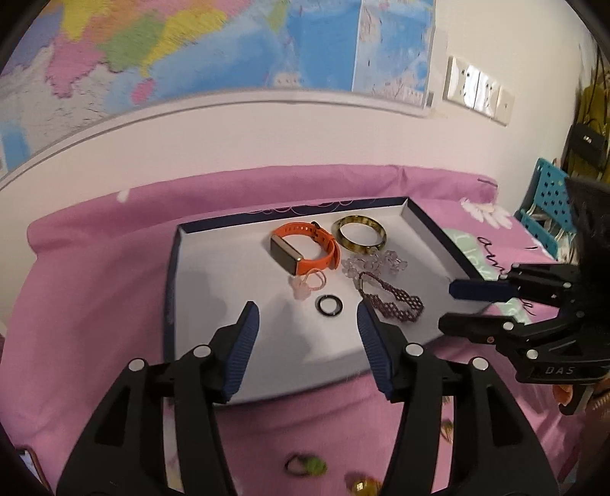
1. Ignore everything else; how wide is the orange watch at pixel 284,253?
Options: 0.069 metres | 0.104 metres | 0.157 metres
0.069 metres
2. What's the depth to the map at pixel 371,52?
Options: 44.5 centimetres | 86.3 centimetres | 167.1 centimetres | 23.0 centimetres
23.0 centimetres
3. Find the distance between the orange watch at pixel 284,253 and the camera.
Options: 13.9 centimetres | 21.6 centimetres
21.6 centimetres
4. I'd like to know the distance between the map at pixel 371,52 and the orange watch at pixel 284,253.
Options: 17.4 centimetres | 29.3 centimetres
29.3 centimetres
